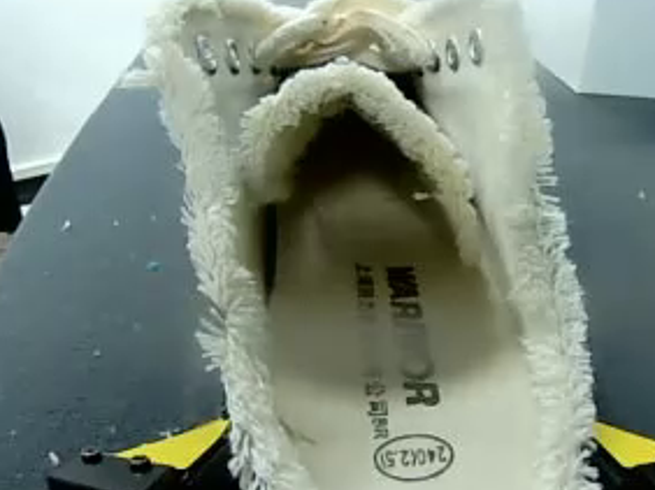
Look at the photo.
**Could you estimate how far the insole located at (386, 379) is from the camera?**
About 11.5 centimeters.

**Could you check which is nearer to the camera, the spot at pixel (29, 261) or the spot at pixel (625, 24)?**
The spot at pixel (29, 261).

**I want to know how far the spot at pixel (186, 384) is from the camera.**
About 14.3 centimeters.

